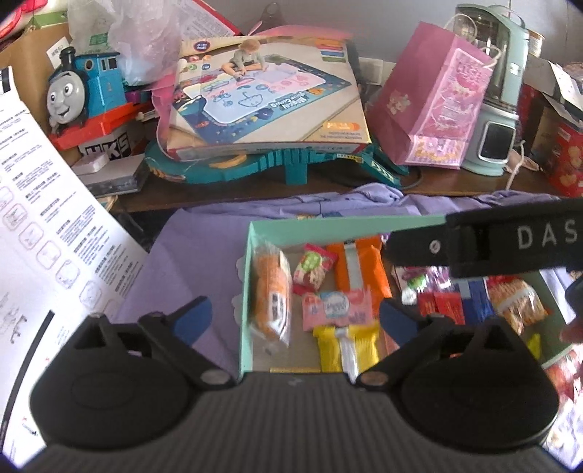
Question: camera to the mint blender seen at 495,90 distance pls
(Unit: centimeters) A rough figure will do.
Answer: Around 40 centimeters.

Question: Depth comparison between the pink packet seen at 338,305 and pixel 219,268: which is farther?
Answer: Pixel 219,268.

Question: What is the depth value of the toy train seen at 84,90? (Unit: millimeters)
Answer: Around 297 millimeters.

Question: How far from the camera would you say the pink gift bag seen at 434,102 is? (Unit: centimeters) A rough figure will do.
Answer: Around 36 centimeters.

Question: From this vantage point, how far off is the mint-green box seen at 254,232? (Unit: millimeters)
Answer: Around 320 millimeters.

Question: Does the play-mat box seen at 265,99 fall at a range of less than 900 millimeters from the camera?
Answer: Yes.

